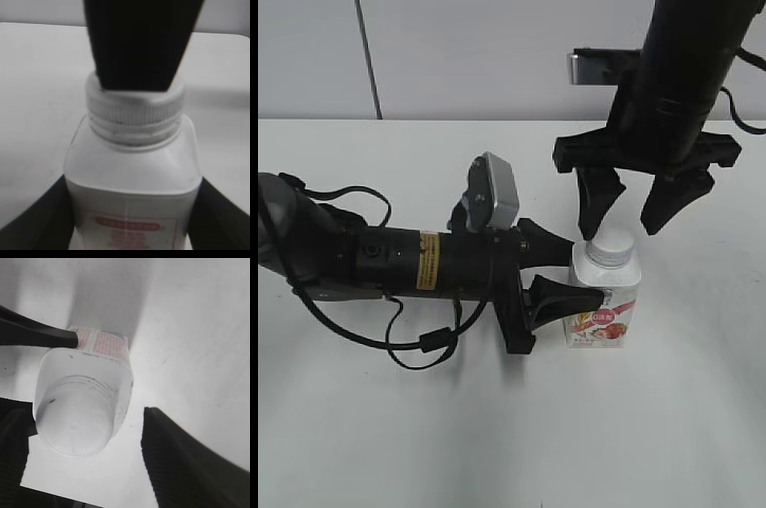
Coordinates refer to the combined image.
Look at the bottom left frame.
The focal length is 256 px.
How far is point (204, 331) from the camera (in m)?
0.22
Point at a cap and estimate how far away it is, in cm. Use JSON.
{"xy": [77, 424], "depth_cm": 12.6}
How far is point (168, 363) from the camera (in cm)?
23.7
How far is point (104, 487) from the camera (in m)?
0.30
